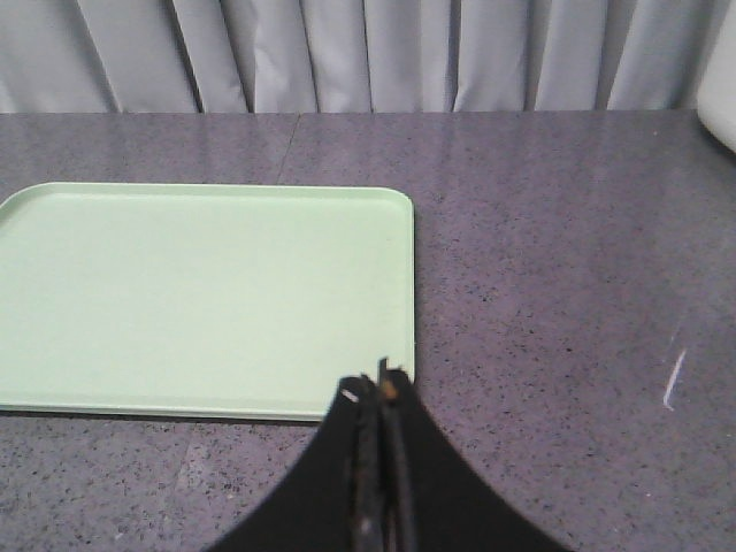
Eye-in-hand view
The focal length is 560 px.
remaining stroke from the fingertips to the green tray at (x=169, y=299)	29.1 cm
lateral correction for the green tray	left
